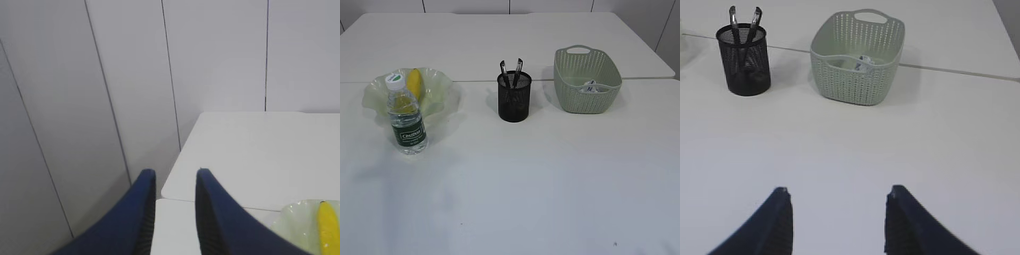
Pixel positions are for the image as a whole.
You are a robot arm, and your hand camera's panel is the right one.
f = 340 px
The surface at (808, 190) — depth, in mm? 450
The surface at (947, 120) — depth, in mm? 584
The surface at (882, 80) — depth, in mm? 577
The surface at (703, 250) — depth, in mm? 378
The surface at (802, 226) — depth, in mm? 409
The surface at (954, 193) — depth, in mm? 463
